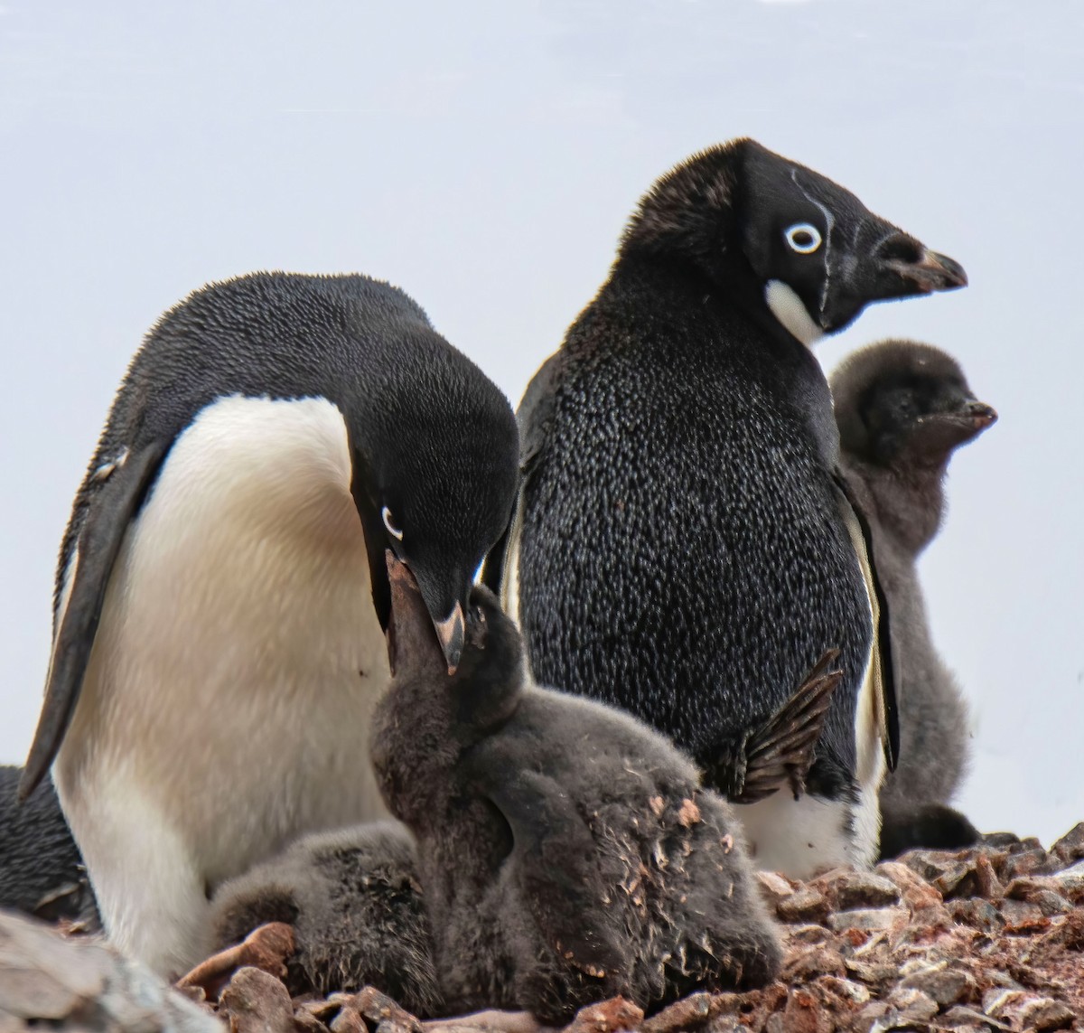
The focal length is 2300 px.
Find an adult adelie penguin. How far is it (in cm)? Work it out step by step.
Location: (714, 487)
Endpoints: (714, 151), (758, 861)
Apparent size = √((758 − 714)² + (861 − 151)²) = 711 px
Physical size ≈ 44.8 cm
Distance from the camera = focal length × physical size ÷ apparent size = 2300 × 44.8 ÷ 711 = 144.9 cm
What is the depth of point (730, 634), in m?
1.403
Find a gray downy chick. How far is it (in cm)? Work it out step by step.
Location: (904, 519)
Endpoints: (895, 341), (930, 844)
Apparent size = √((930 − 895)² + (844 − 341)²) = 504 px
Physical size ≈ 38.5 cm
Distance from the camera = focal length × physical size ÷ apparent size = 2300 × 38.5 ÷ 504 = 175.7 cm
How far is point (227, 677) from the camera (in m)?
1.301
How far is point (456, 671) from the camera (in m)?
1.110
